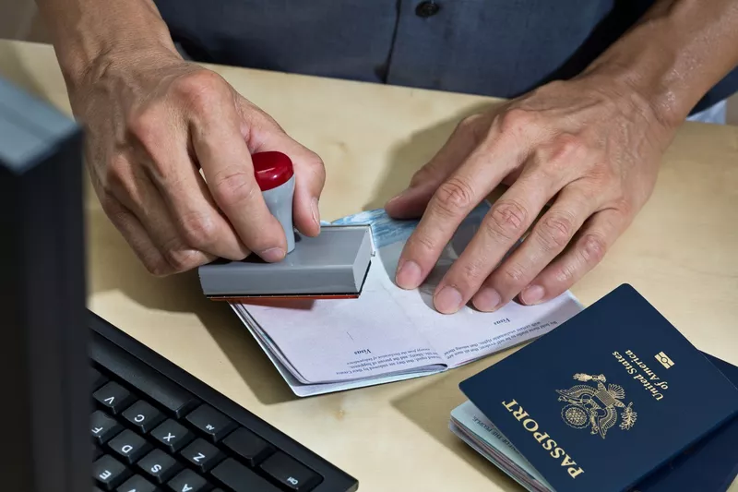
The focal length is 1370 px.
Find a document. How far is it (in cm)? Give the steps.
Position in the image: (389, 321)
Endpoints: (256, 338), (572, 296)
Size in pixels = sqrt((572 - 256)**2 + (338 - 296)**2) = 319 px
Actual size ~ 17.6 cm
Depth = focal length * actual size / size in pixels = 1370 * 17.6 / 319 = 75.6 cm
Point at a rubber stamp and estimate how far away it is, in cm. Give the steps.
Position in the image: (303, 253)
Endpoints: (198, 270), (372, 249)
Size in pixels = sqrt((372 - 198)**2 + (270 - 249)**2) = 175 px
Actual size ~ 9.5 cm
Depth = focal length * actual size / size in pixels = 1370 * 9.5 / 175 = 74.4 cm
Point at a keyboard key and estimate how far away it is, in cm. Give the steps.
Position in the image: (142, 377)
Endpoints: (91, 343), (191, 409)
Size in pixels = sqrt((191 - 91)**2 + (409 - 343)**2) = 120 px
Actual size ~ 5.9 cm
Depth = focal length * actual size / size in pixels = 1370 * 5.9 / 120 = 67.4 cm
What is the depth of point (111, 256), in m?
0.811
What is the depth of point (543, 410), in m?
0.687
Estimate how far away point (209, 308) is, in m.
0.778
